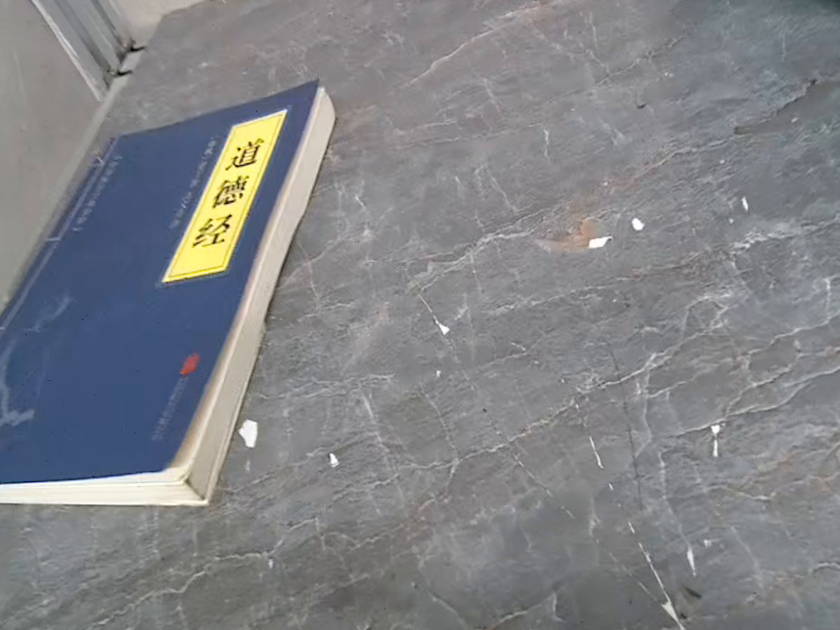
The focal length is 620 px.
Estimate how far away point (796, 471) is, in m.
0.150
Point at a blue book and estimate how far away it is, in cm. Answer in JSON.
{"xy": [128, 320], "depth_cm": 23.9}
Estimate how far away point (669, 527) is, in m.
0.151
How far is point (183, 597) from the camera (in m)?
0.178
